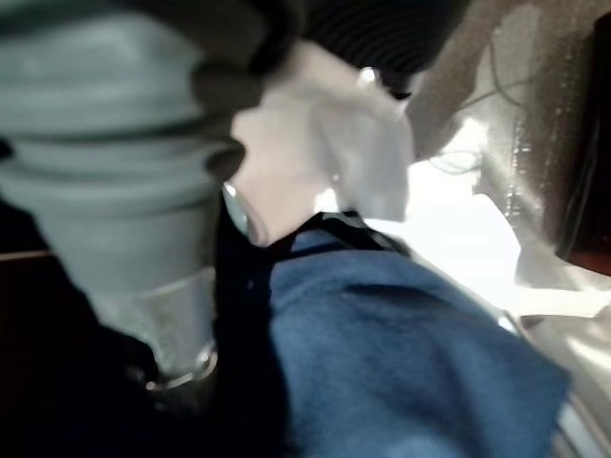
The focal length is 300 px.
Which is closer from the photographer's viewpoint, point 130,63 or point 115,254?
point 130,63

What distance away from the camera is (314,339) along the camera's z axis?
0.302ft

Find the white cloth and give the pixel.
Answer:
(325, 161)

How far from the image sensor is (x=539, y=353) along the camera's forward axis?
11.7 cm

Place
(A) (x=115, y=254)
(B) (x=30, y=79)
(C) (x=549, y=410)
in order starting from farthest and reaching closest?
(C) (x=549, y=410)
(A) (x=115, y=254)
(B) (x=30, y=79)

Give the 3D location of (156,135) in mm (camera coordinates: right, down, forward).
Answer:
(-24, -19, 54)

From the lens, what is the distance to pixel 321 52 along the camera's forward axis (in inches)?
3.28

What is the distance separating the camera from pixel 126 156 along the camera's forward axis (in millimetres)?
55

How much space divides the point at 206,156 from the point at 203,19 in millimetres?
23

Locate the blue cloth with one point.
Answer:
[401,352]

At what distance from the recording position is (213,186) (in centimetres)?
6.6

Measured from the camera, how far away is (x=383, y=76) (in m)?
0.101

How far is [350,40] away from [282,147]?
4.4 centimetres

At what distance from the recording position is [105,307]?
75 millimetres

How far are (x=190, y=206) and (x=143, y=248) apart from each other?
0.046 feet

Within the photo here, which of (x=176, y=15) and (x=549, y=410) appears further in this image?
(x=549, y=410)

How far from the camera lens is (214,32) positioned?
0.160 ft

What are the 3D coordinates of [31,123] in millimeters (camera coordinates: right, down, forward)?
(-43, -20, 49)

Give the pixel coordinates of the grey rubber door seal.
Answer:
[115,161]
